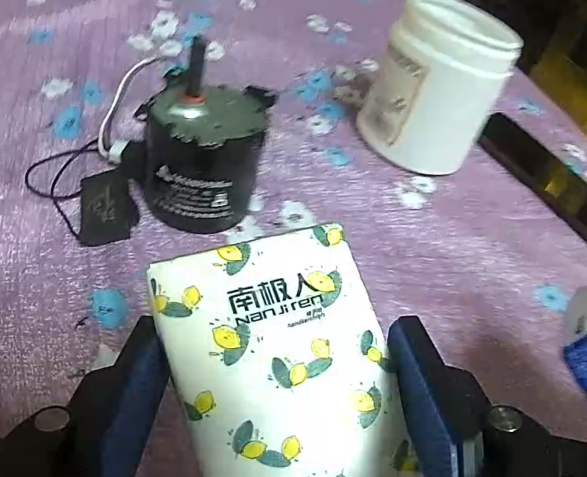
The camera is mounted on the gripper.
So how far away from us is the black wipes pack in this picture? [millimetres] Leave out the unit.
Not in the image
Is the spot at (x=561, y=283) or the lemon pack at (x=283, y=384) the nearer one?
lemon pack at (x=283, y=384)
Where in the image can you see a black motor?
(x=205, y=167)
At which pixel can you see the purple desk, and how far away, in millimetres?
(x=7, y=58), 292 mm
